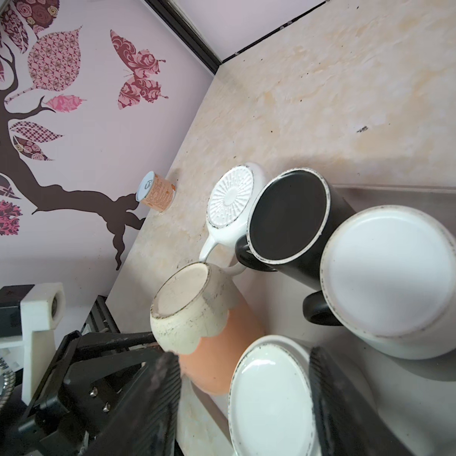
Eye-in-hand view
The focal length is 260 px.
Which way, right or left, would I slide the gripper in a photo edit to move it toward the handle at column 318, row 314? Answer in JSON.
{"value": "right"}
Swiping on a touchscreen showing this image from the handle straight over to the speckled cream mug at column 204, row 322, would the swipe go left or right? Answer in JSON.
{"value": "left"}
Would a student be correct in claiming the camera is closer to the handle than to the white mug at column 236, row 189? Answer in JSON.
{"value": "yes"}
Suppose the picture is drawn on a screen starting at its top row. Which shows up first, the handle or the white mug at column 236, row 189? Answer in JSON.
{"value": "the white mug"}
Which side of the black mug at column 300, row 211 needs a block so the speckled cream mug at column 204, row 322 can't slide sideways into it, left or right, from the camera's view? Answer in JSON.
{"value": "left"}
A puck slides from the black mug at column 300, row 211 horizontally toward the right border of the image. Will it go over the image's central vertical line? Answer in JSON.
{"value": "no"}
